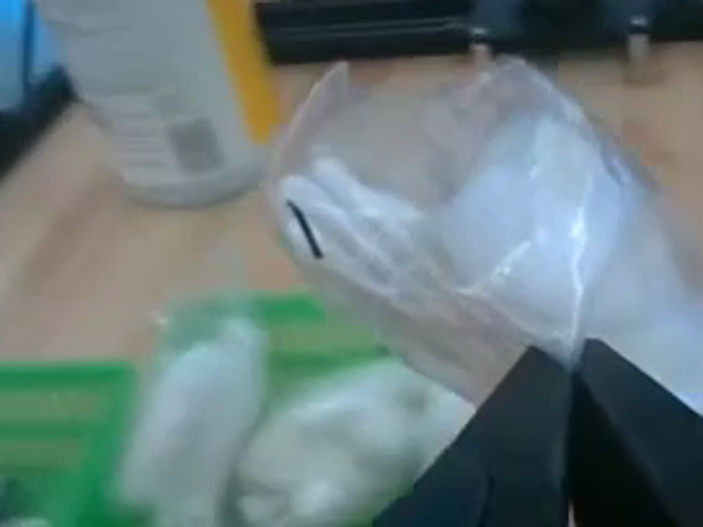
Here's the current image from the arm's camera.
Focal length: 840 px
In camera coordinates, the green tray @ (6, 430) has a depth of 37 cm.
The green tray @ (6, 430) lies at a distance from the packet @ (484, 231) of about 30 cm.
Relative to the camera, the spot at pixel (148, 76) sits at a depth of 46 cm.
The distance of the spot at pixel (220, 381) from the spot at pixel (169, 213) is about 24 cm.
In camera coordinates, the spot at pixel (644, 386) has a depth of 9 cm.
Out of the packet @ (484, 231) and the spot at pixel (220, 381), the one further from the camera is the spot at pixel (220, 381).
